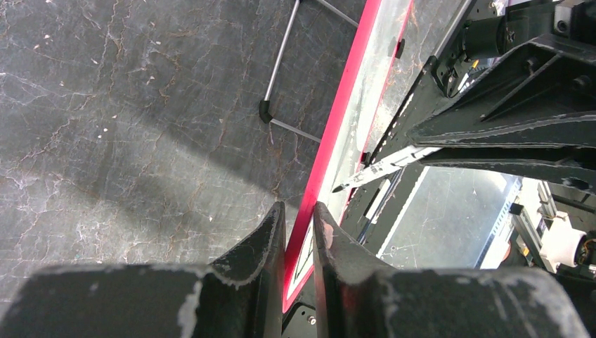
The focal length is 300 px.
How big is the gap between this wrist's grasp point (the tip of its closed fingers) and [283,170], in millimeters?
225

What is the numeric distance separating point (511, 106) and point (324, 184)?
0.350 ft

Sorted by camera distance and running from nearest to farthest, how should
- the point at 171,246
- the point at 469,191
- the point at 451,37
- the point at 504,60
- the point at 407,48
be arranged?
the point at 504,60 < the point at 171,246 < the point at 407,48 < the point at 451,37 < the point at 469,191

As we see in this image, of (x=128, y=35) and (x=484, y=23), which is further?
(x=484, y=23)

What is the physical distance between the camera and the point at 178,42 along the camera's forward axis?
0.922 ft

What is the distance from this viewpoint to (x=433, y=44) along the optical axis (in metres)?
0.49

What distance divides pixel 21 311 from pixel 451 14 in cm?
60.6

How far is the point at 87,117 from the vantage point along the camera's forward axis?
0.25 metres

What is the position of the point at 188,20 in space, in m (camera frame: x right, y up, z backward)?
(-0.107, 0.140, -0.282)

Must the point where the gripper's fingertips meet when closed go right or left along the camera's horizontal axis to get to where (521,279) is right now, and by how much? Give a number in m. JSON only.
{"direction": "right", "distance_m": 0.026}

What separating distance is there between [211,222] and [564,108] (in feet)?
1.00

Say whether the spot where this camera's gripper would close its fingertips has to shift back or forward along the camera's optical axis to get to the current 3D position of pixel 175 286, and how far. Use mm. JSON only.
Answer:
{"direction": "back", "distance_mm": 117}

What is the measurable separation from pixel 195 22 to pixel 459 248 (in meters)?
0.66

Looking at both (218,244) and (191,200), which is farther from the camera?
(218,244)

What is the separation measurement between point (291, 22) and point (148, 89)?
6.73 inches

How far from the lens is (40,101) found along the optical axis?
9.26 inches

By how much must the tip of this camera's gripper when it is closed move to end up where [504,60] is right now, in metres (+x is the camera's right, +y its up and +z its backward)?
(0.113, 0.079, -0.016)

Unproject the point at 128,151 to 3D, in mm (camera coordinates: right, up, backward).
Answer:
(-158, 17, -275)

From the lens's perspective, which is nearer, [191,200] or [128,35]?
[128,35]

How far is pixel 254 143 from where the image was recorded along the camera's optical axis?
1.126 feet

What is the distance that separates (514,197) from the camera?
0.77 metres

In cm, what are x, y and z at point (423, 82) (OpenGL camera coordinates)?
(19.5, 14.2, -48.9)

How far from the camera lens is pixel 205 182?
1.051 ft

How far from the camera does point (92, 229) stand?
27.1 centimetres

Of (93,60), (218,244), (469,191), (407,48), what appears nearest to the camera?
(93,60)

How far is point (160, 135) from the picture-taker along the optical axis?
288 millimetres

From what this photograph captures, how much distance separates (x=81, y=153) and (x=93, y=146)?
0.01 m
